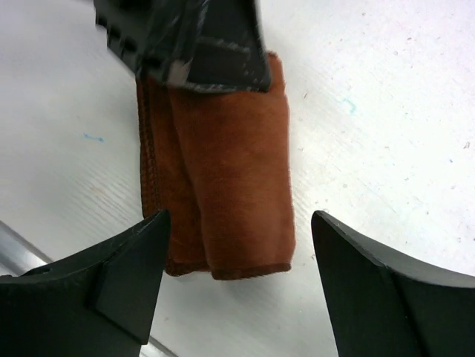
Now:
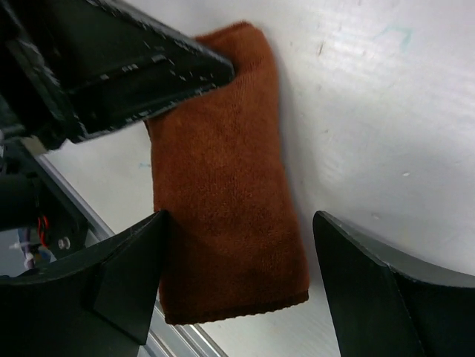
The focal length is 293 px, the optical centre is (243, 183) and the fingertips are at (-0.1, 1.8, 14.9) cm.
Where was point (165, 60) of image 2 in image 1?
[248, 54]
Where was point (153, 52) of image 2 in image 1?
[246, 43]
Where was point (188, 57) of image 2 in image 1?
[257, 60]
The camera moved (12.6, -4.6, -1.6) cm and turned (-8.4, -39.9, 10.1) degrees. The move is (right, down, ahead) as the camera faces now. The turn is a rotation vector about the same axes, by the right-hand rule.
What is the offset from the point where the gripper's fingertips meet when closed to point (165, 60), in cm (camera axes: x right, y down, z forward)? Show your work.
Same point in image 1: (248, 54)
Lens distortion: small
With the camera's turn undone = (248, 54) rotated by (8.4, 39.9, -10.1) degrees = (466, -73)
Disparity in x = 466 − 165 = 301 px
Pixels from centre = 466 − 243 = 223 px
Depth = (focal length × move right − pixels from centre × move ahead) / disparity = (293 × 12.6 − 223 × (-1.6)) / 301 = (3691.8 − (-356.8)) / 301 = 4048.6 / 301 = 13.5 cm
Right of the camera = (x − centre x) × depth / focal length = (165 − 243) × 13.5 / 293 = -3.6 cm
Down from the camera = (y − centre y) × depth / focal length = (60 − 183) × 13.5 / 293 = -5.7 cm
From the fingertips = (right, down, depth) − fingertips = (-3.6, -5.7, 13.5) − (-0.1, 1.8, 14.9) = (-3.5, -7.5, -1.4) cm
Between the fingers? no
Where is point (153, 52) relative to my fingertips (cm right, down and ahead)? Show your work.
Same point in image 1: (246, 43)
Lens distortion: small
With the camera's turn undone = (246, 43) rotated by (8.4, 39.9, -10.1) degrees = (460, -87)
Disparity in x = 460 − 153 = 307 px
Pixels from centre = 460 − 243 = 217 px
Depth = (focal length × move right − pixels from centre × move ahead) / disparity = (293 × 12.6 − 217 × (-1.6)) / 307 = (3691.8 − (-347.2)) / 307 = 4039 / 307 = 13.2 cm
Right of the camera = (x − centre x) × depth / focal length = (153 − 243) × 13.2 / 293 = -4.1 cm
Down from the camera = (y − centre y) × depth / focal length = (52 − 183) × 13.2 / 293 = -5.9 cm
From the fingertips = (right, down, depth) − fingertips = (-4.1, -5.9, 13.2) − (-0.1, 1.8, 14.9) = (-4.0, -7.7, -1.7) cm
Between the fingers? no
